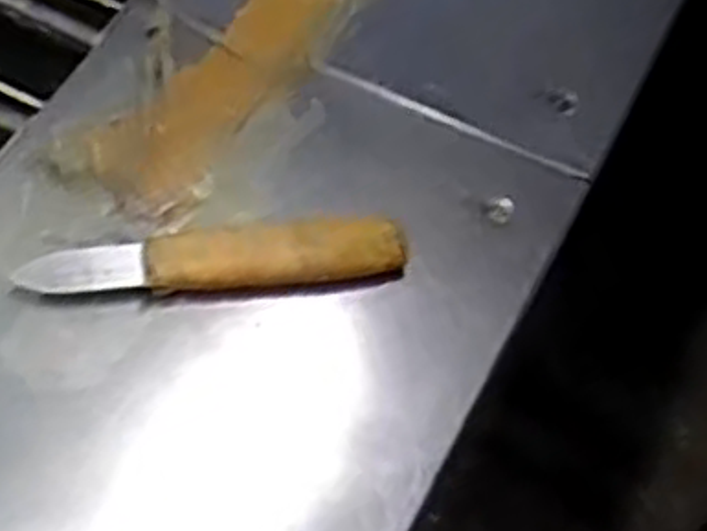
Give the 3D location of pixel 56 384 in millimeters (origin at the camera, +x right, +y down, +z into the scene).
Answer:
(-118, 47, 444)

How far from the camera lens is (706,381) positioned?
4.234 feet

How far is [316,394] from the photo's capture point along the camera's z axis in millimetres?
452

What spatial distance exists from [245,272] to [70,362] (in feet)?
0.267

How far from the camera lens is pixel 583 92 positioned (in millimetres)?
563

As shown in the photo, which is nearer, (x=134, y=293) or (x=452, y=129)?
(x=134, y=293)

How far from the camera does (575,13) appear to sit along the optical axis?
0.595 meters

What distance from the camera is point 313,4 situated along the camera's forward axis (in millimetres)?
578

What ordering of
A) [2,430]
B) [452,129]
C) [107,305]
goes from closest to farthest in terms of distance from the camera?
[2,430] → [107,305] → [452,129]

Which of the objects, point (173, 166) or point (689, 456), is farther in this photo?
point (689, 456)

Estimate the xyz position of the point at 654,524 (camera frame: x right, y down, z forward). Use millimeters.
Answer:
(312, 274, 1256)

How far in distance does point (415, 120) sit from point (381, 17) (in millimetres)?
68

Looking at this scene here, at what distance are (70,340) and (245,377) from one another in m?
0.074

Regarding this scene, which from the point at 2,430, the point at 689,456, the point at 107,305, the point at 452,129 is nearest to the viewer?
the point at 2,430

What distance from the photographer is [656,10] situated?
59.7cm

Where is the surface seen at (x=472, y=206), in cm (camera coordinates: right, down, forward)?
(5.1, -2.5, 52.5)

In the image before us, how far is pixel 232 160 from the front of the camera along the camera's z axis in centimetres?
51.8

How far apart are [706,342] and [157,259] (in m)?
0.937

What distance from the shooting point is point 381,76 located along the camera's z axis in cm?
56.3

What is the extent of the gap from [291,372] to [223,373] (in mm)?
27

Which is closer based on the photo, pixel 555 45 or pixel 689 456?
pixel 555 45

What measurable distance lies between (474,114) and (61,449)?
0.820 ft

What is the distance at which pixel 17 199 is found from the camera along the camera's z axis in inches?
19.54
